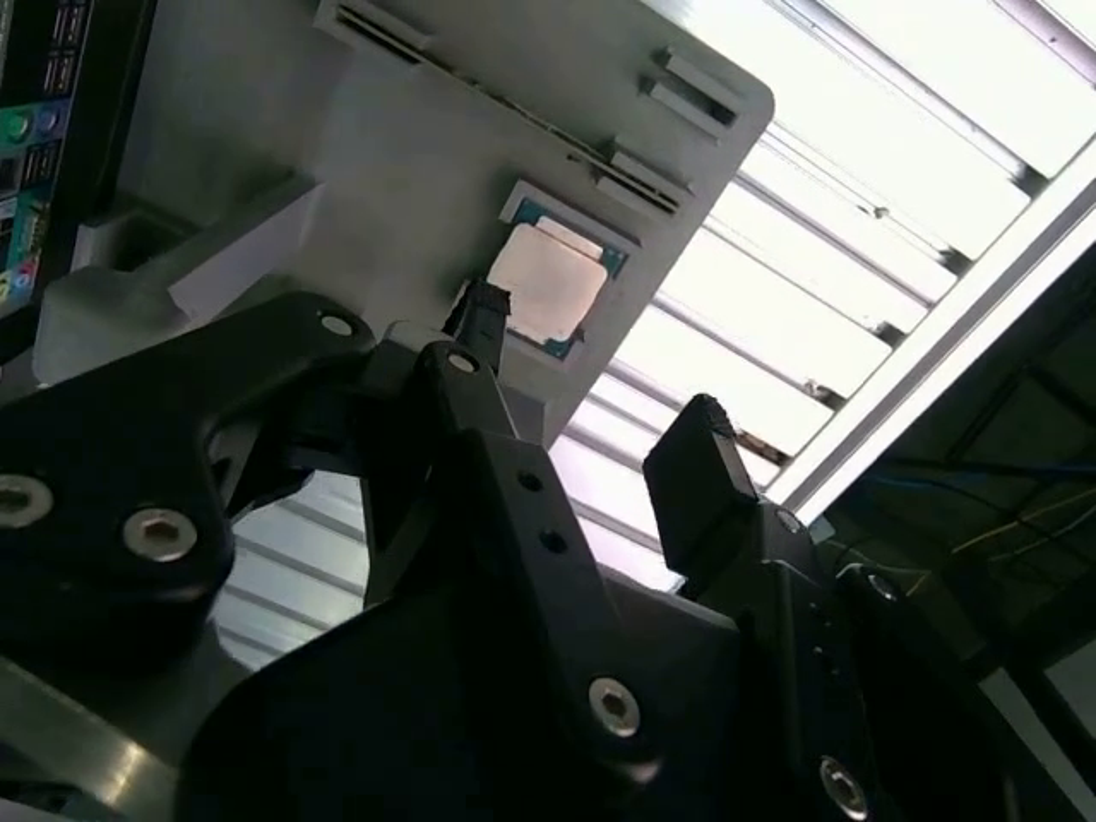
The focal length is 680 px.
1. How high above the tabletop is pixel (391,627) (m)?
0.233
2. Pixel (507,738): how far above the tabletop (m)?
0.244
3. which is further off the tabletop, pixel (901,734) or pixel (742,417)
pixel (901,734)
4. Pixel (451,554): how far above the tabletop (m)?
0.217
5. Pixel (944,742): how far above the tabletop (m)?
0.230
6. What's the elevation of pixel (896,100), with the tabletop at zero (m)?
0.000
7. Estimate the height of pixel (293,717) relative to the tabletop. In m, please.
0.246
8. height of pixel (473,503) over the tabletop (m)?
0.215
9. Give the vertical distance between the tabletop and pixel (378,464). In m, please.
0.194
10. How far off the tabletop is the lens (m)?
0.282
